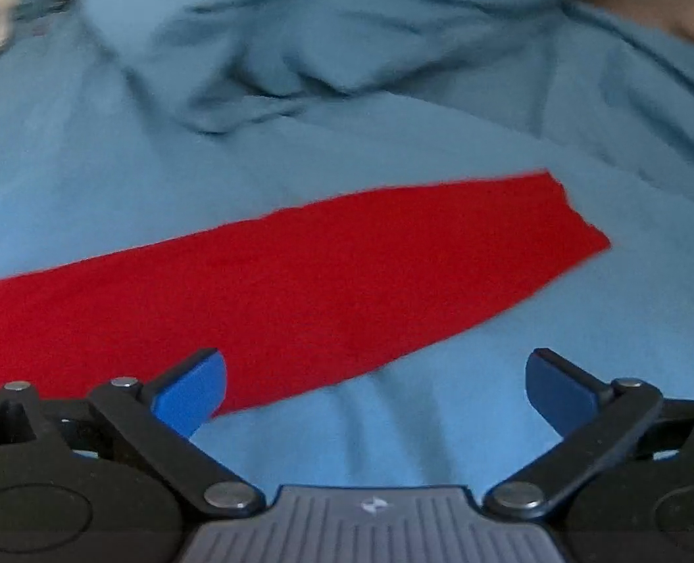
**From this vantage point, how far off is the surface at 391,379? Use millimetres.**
219 mm

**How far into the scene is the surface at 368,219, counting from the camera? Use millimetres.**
278 mm

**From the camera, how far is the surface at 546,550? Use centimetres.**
4.8 cm

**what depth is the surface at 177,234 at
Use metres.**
0.307 m

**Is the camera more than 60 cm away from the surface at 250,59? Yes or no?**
no

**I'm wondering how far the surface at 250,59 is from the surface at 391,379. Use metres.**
0.251 m

